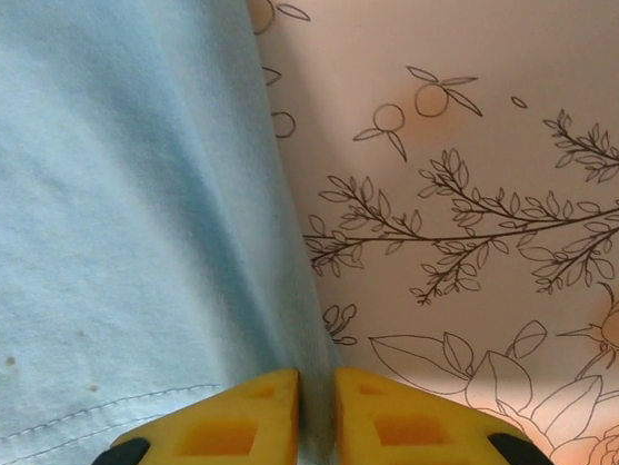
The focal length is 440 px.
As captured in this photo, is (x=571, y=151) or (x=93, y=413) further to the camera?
(x=93, y=413)

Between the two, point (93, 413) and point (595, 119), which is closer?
point (595, 119)

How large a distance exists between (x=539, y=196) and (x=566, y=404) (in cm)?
5.1

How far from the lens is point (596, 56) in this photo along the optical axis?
0.261 feet

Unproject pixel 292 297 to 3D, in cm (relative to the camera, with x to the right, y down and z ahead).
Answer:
(-0.3, 1.3, 8.9)

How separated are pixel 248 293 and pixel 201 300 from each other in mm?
11

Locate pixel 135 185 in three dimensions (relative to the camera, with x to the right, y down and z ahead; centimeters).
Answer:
(-3.6, -1.0, 8.9)

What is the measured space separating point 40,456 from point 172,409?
4.2 cm

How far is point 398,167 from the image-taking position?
0.300ft

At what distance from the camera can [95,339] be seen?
103 mm

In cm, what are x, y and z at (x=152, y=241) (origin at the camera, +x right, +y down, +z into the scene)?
(-3.4, 0.2, 9.3)

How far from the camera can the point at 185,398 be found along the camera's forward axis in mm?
106

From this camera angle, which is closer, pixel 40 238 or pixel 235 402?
pixel 235 402

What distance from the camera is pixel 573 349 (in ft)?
0.32

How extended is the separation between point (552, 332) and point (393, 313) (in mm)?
35

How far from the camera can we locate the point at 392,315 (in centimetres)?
10.2

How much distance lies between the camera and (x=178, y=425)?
0.07 m

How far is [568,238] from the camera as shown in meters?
0.09

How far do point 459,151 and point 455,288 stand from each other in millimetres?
31

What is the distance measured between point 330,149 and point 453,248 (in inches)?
1.36

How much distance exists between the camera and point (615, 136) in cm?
8.3
